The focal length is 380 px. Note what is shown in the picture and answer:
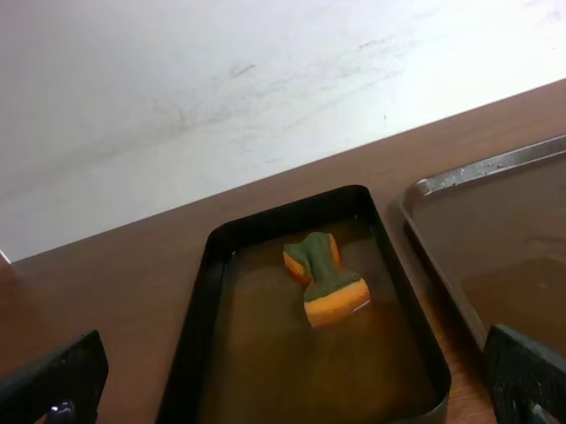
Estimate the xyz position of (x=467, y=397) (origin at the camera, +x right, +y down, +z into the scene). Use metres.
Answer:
(0.115, 0.116, 0.232)

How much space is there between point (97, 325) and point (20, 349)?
10.0 cm

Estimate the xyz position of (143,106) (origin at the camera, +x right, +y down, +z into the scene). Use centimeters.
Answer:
(-20.7, -15.7, 57.6)

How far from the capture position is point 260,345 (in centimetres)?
32.6

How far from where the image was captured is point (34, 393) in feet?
0.235

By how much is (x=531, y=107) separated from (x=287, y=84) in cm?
35.3

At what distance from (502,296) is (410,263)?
8.3 centimetres

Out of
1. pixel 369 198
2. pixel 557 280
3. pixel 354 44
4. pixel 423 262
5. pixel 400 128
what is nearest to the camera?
pixel 557 280

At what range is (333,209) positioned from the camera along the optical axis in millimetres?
434

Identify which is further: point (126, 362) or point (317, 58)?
point (317, 58)

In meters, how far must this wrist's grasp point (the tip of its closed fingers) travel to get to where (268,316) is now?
0.266

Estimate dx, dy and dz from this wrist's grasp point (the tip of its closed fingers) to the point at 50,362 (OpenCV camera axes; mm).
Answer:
(-49, -4, -18)

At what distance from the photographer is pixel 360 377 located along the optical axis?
270mm

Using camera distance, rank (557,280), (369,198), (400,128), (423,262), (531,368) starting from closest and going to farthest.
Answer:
(531,368), (557,280), (423,262), (369,198), (400,128)

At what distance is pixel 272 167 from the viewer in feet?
2.064

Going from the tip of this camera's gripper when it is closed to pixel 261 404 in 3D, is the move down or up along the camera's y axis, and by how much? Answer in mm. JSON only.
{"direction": "down", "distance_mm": 107}

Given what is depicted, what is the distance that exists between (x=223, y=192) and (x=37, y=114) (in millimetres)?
297

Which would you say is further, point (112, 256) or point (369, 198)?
point (112, 256)

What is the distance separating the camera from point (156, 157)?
0.614 metres

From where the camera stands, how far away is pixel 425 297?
311 mm

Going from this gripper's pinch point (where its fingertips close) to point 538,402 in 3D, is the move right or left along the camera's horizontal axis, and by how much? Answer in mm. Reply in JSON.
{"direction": "right", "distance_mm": 48}

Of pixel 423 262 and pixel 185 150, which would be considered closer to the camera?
pixel 423 262

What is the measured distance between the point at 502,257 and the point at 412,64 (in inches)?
13.86

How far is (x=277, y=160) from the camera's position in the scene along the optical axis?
624 millimetres

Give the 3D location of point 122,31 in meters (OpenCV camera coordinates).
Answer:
(-0.219, -0.247, 0.526)

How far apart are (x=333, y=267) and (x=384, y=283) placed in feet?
0.157

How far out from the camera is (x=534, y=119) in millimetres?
499
